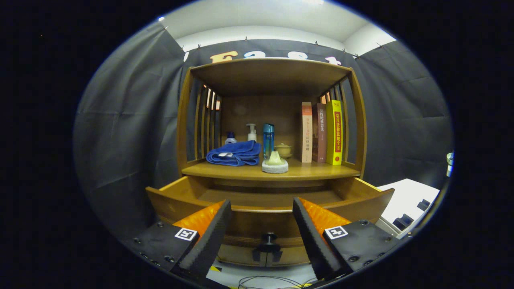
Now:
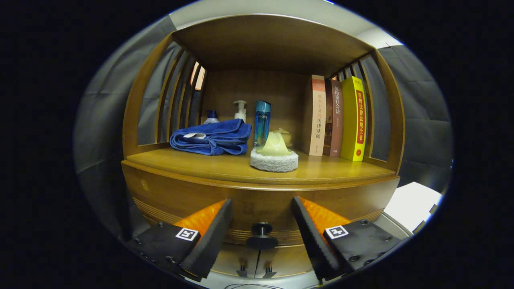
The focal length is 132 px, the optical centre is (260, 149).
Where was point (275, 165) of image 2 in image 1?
[275, 170]
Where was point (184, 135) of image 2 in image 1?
[219, 154]
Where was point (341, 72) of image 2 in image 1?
[327, 92]
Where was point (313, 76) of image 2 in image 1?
[303, 103]
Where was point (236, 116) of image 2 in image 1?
[249, 136]
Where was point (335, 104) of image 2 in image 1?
[320, 124]
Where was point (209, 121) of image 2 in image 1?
[229, 140]
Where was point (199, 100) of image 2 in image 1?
[219, 122]
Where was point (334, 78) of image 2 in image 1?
[323, 97]
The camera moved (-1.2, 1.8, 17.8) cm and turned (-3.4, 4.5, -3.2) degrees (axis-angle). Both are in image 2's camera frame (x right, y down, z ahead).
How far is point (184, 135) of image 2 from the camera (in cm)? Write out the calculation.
In image 1: (219, 154)
Lens distortion: too large to triangulate
Estimated depth: about 25.2 cm
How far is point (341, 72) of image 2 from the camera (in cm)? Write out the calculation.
In image 1: (327, 92)
Lens distortion: too large to triangulate
Estimated depth: about 36.5 cm
